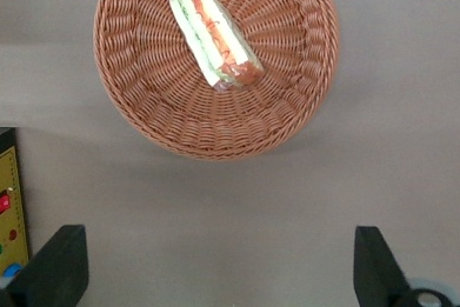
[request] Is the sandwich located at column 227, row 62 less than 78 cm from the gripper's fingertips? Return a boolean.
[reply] true
